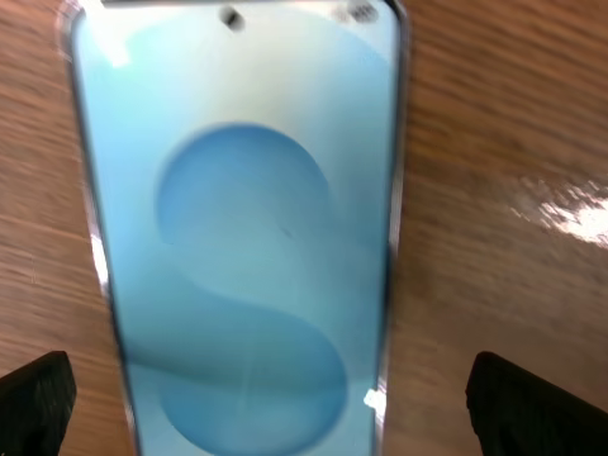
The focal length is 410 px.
Along the viewing direction, how far away is the surface at (x=338, y=37), in meters?
=> 0.091 m
Along the viewing direction, how far away is the surface at (x=136, y=20), in meters?
=> 0.086 m
Along the viewing direction, how far away is the surface at (x=455, y=76), in meters?
=> 0.098 m
Along the viewing direction, how far away is the surface at (x=221, y=247), in meters?
=> 0.103 m
Along the viewing direction, how far away is the surface at (x=112, y=156), in meters?
=> 0.095 m
